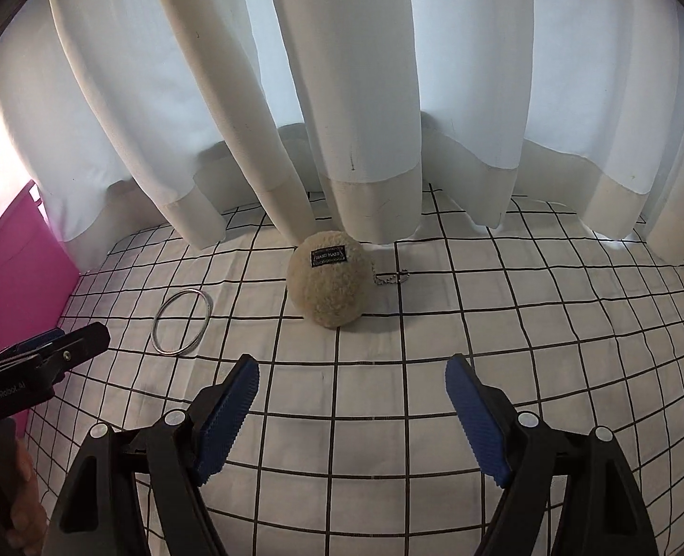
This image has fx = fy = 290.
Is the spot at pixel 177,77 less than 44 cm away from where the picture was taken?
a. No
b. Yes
b
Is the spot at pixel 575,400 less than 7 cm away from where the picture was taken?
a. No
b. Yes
a
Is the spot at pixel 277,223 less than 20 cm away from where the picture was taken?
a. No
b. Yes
a
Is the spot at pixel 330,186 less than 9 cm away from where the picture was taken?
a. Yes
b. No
b
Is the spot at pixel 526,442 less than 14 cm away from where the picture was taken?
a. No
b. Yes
b
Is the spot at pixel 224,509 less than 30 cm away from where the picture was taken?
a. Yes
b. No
a
